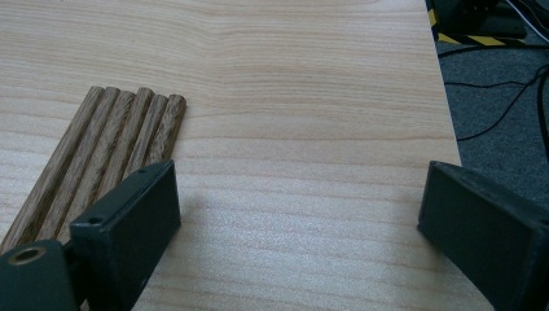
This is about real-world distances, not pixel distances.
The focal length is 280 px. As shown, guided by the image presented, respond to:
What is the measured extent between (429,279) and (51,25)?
0.694 ft

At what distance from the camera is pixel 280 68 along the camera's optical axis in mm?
134

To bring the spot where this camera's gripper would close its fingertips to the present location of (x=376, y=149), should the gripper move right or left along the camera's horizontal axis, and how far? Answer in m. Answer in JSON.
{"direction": "right", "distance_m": 0.032}

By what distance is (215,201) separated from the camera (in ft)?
0.338

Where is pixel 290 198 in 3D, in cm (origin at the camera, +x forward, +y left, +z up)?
(10.3, -0.6, -1.6)

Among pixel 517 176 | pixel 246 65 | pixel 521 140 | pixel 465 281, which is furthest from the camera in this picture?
pixel 521 140

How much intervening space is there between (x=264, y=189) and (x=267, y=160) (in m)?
0.013

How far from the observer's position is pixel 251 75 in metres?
0.132

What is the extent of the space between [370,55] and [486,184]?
89 mm

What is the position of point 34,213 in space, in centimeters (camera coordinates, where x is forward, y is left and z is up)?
(9.6, 8.2, -2.0)

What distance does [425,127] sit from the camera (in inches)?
4.63

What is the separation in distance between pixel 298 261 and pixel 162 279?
4.5cm

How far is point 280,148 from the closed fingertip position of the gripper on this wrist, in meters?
0.011

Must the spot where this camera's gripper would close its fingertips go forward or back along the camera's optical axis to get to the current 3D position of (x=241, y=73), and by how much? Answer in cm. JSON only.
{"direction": "forward", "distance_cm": 2.0}

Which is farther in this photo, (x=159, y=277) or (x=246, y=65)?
(x=246, y=65)

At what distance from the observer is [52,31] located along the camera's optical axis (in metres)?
0.148

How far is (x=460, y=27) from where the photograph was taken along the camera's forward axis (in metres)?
1.020

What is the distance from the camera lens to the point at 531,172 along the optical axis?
0.777 metres

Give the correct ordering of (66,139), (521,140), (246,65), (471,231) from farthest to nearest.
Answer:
(521,140) → (246,65) → (66,139) → (471,231)

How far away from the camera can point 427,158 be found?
4.36 inches

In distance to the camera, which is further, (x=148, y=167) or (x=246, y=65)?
(x=246, y=65)

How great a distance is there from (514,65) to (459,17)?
25.8cm

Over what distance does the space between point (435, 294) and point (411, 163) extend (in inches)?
1.82

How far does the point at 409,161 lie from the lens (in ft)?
0.361

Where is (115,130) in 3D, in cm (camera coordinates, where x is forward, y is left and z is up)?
(11.1, 6.3, 1.0)

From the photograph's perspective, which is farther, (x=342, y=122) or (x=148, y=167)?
(x=342, y=122)

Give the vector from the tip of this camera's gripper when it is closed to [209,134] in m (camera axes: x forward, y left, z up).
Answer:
(0.004, 0.036, 0.015)
